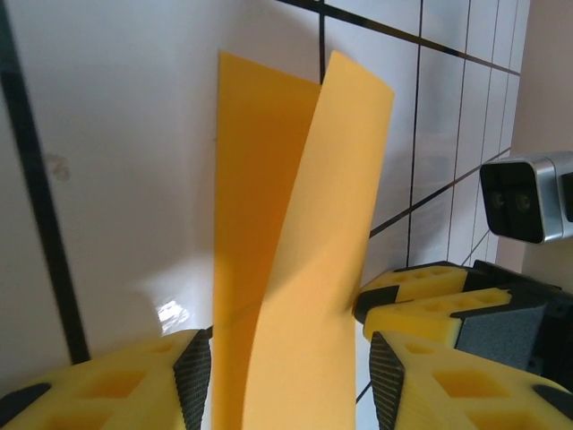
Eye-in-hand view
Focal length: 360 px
Is the closest approach of the TCP's axis to the paper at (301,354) within 50 mm?
1. Yes
2. No
Answer:
1. Yes
Tell me the along-axis distance from the gripper's tips to the paper.
1. 18 mm
2. 10 mm
3. 33 mm
Answer:
3. 33 mm
